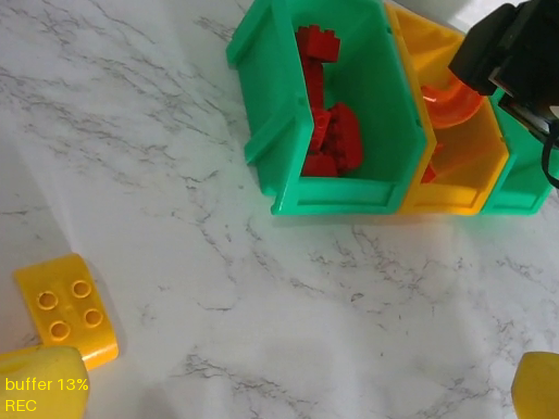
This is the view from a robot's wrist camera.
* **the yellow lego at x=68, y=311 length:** 0.060 m
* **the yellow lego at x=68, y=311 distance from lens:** 0.212 m
